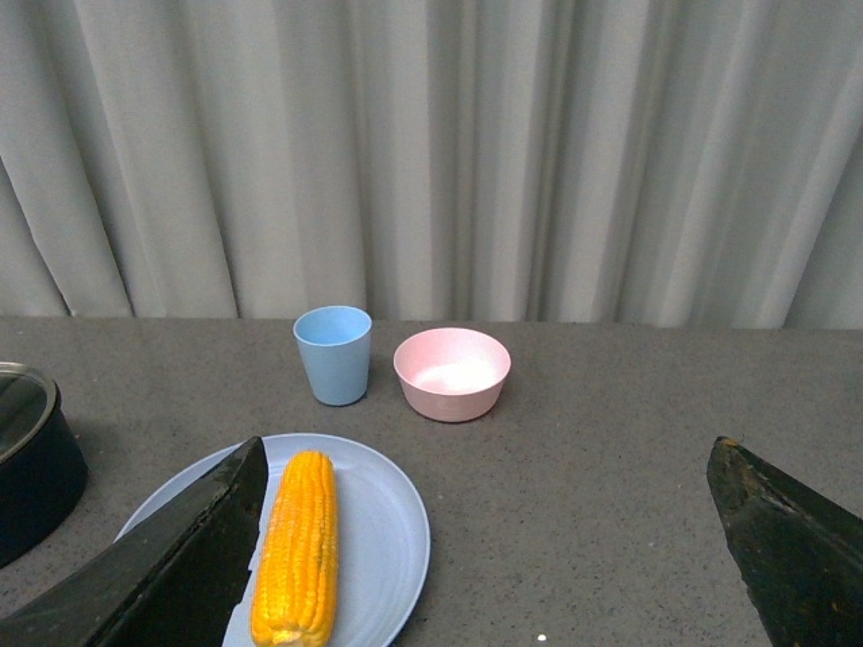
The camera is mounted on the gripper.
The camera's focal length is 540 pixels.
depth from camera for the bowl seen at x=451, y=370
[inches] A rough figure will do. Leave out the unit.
24

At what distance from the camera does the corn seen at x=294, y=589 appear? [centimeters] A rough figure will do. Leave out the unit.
32

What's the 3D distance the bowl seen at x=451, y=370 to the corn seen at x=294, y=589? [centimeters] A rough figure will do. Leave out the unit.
32

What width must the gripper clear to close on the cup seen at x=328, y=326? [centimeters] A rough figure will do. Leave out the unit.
7

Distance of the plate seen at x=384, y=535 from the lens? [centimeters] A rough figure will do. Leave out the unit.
41

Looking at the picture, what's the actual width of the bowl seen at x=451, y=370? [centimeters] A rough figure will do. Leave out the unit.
11

